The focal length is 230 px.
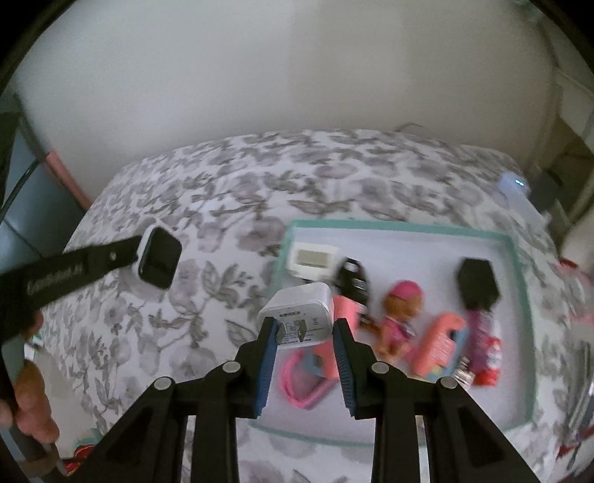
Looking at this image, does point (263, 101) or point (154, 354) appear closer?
point (154, 354)

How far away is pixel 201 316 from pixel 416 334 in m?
0.249

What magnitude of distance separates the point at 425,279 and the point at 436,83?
1.330 feet

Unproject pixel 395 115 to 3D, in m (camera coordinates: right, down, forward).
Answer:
(0.209, -0.279, 0.419)

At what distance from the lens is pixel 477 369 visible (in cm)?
13.9

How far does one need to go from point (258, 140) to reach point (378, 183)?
30.3cm

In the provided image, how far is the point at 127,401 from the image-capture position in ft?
0.653

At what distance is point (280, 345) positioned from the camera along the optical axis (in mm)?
126

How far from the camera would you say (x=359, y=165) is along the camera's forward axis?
1.204ft

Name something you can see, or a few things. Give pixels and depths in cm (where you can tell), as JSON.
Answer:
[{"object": "pink looped cord", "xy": [299, 385]}, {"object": "white square plug-in charger", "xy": [299, 310], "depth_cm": 12.1}, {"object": "floral grey-and-white bedsheet", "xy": [231, 193], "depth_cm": 39.1}]

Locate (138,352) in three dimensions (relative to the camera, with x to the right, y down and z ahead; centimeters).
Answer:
(-22.8, 15.1, 24.4)

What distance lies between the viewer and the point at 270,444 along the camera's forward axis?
0.160 metres

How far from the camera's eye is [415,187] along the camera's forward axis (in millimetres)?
316

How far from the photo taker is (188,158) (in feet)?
1.769

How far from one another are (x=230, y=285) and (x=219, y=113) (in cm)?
47.5

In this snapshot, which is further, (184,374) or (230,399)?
(184,374)

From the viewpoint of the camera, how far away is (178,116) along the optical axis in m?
0.543

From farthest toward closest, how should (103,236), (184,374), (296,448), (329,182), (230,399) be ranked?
(103,236) → (329,182) → (184,374) → (296,448) → (230,399)
